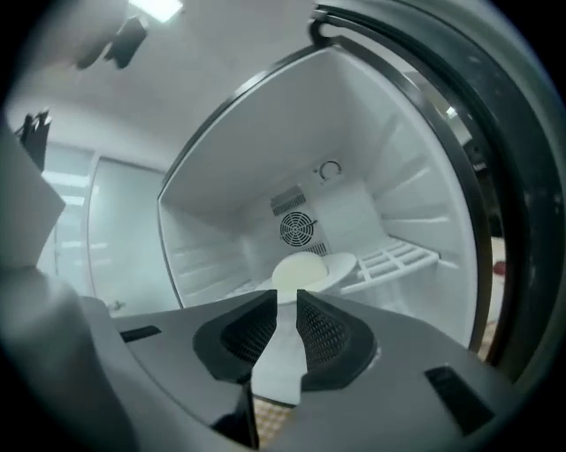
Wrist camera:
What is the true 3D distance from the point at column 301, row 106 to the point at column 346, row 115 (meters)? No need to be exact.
0.07 m
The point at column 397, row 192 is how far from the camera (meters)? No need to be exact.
0.13 m
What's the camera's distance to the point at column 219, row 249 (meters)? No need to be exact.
0.31 m
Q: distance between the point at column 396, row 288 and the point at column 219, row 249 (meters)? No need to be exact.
0.41 m
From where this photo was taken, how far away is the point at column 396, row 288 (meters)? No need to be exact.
0.22 m
